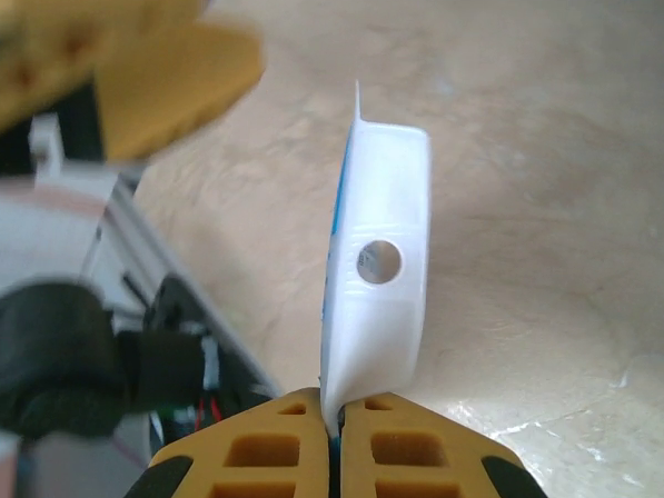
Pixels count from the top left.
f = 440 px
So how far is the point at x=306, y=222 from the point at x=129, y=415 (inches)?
6.5 inches

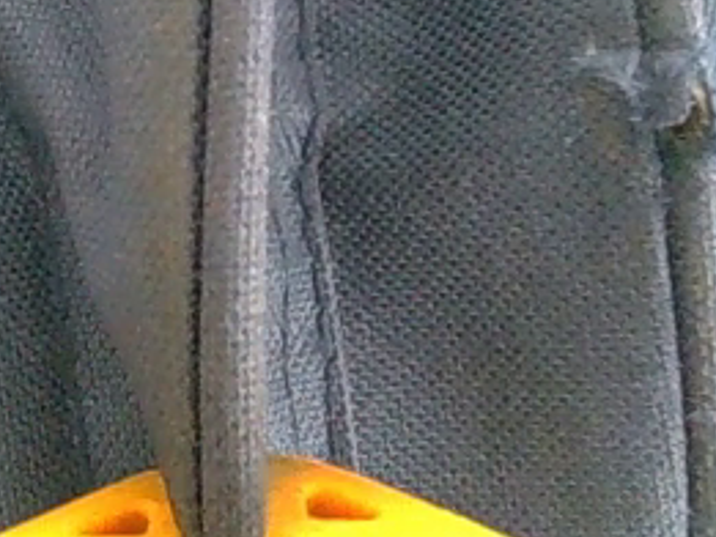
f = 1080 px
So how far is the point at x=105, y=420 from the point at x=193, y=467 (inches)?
1.2 inches

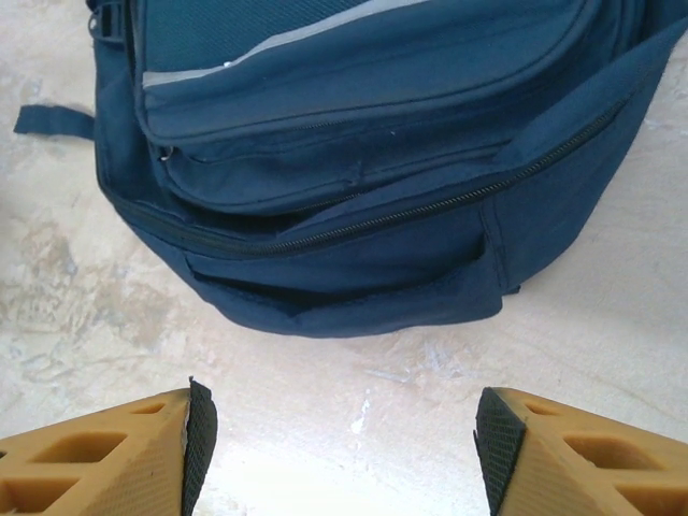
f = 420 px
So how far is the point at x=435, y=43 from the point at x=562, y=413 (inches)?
6.3 inches

